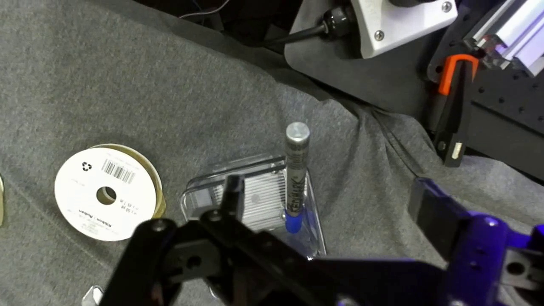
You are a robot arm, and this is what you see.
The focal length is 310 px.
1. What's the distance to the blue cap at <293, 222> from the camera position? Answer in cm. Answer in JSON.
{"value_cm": 29.3}
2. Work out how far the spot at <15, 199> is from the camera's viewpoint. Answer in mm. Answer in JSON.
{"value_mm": 335}
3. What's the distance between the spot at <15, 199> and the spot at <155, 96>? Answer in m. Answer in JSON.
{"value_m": 0.192}
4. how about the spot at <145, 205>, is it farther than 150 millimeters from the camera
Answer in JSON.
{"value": true}
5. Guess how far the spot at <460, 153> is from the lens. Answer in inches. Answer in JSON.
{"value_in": 11.9}
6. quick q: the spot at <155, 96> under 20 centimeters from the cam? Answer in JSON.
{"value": false}
